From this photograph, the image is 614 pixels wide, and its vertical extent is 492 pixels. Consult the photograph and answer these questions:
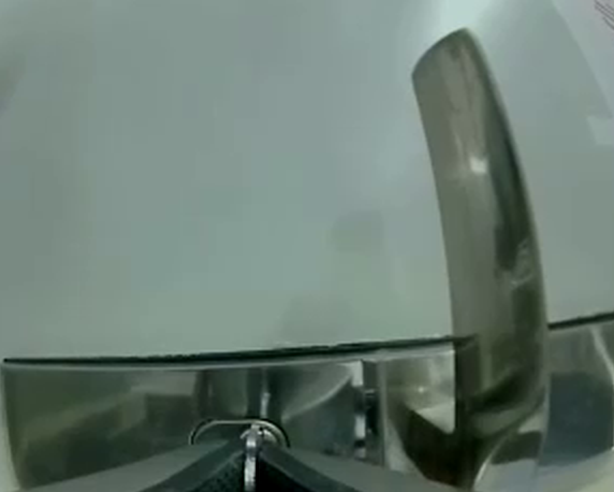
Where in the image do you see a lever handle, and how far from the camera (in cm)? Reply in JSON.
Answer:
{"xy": [484, 237], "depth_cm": 7.7}

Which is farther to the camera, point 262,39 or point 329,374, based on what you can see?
point 262,39

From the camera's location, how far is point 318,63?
0.552 feet

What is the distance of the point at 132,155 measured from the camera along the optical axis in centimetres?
15.1

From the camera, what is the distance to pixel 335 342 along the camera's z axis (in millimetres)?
131

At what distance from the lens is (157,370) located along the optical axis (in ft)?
0.394

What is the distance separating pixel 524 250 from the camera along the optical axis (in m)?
0.070

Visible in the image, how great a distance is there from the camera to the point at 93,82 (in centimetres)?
16.4

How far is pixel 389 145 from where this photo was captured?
156 millimetres

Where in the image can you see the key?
(252,443)

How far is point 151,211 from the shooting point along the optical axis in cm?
14.4

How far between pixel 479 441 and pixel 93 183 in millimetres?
191

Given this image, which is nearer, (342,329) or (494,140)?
(494,140)

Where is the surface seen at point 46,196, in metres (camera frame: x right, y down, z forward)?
(-0.140, -0.031, 0.144)

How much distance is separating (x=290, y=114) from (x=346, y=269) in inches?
3.22

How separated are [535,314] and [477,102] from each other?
0.183 feet

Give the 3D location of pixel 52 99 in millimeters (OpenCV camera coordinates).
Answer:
(-155, -97, 161)

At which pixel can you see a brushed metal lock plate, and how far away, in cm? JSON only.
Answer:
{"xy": [99, 413], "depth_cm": 11.2}

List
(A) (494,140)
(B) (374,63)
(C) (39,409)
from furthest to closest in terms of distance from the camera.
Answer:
(B) (374,63)
(C) (39,409)
(A) (494,140)

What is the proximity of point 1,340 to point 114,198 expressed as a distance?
100 mm
